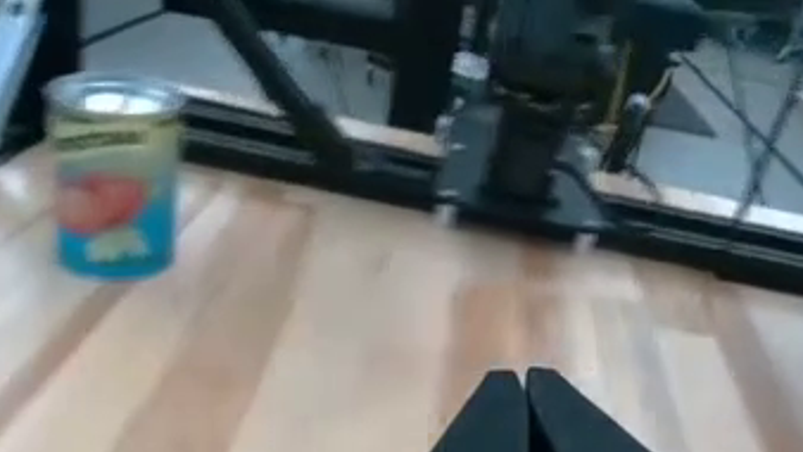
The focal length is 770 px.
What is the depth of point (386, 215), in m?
0.579
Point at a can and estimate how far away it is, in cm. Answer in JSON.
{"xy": [112, 113], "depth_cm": 39.4}
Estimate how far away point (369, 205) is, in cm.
59.1
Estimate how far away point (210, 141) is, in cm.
59.8
